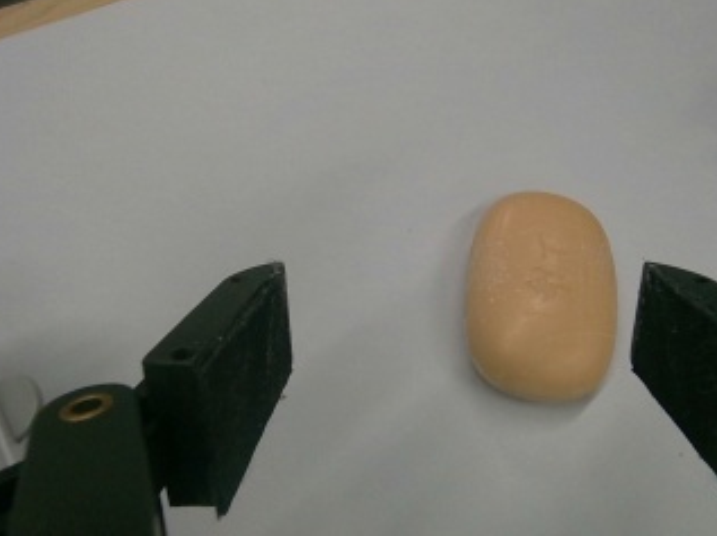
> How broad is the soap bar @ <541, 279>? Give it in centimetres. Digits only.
5.7
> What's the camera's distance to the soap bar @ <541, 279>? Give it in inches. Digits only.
7.2
